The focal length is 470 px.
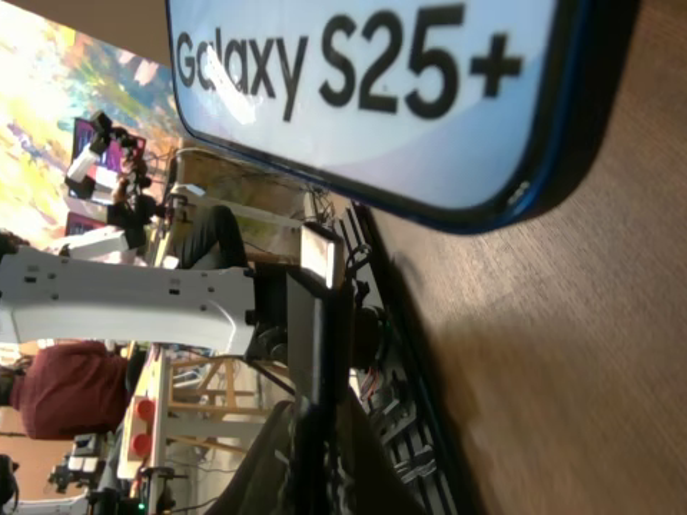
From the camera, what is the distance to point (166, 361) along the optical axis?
1541mm

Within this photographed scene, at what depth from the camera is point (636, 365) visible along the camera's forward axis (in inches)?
11.35

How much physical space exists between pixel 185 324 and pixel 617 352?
306 mm

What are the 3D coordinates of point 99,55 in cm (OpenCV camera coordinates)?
(-110.2, -91.6, 200.1)

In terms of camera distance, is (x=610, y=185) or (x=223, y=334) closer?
(x=610, y=185)

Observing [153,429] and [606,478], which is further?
[153,429]

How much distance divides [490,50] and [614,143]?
348 millimetres

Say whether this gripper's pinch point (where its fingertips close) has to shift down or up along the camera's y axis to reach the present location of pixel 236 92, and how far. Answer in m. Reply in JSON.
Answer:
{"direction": "up", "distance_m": 0.058}

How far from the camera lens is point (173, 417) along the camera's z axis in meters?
1.459

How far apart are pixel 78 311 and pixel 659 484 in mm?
386

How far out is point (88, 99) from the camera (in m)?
2.106

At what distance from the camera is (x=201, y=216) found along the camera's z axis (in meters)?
1.911

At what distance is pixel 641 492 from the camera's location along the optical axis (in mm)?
272

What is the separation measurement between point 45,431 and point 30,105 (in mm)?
1513

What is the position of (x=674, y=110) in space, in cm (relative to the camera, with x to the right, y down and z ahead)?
(20.4, -9.1, 30.1)

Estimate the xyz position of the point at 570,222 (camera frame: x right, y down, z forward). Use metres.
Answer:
(0.162, -0.025, 0.347)

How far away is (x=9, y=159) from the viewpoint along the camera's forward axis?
7.134 feet

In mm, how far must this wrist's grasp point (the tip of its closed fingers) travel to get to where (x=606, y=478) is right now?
272

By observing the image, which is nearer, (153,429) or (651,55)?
(651,55)

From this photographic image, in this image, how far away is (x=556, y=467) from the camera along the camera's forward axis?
1.039 feet

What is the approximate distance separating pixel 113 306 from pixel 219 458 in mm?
2772

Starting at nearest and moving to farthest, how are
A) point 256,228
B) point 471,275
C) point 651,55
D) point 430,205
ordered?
1. point 430,205
2. point 651,55
3. point 471,275
4. point 256,228

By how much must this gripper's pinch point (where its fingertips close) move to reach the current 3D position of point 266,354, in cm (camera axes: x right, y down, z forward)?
(-5.8, 4.8, 29.9)

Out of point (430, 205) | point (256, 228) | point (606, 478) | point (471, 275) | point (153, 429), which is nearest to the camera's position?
point (430, 205)

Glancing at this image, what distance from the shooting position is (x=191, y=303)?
367 millimetres

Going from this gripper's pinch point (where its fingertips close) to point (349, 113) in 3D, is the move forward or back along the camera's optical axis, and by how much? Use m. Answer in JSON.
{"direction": "back", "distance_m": 0.048}

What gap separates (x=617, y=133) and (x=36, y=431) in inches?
96.90
